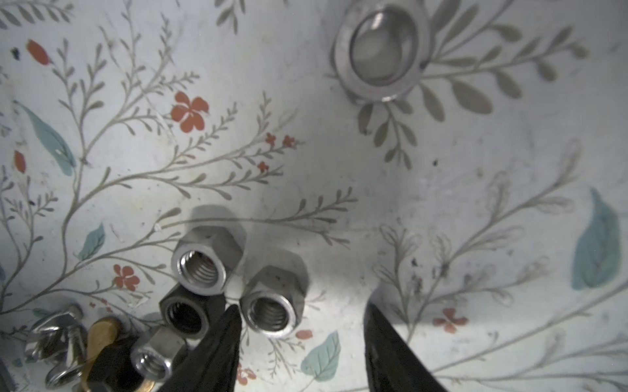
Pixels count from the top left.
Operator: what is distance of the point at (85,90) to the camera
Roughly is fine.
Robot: approx. 9 centimeters
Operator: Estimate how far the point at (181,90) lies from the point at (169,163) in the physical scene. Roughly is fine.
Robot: approx. 3 centimeters
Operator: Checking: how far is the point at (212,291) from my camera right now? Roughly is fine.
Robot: approx. 9 centimeters
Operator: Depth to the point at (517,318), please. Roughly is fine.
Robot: approx. 8 centimeters
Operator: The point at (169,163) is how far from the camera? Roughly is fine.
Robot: approx. 9 centimeters
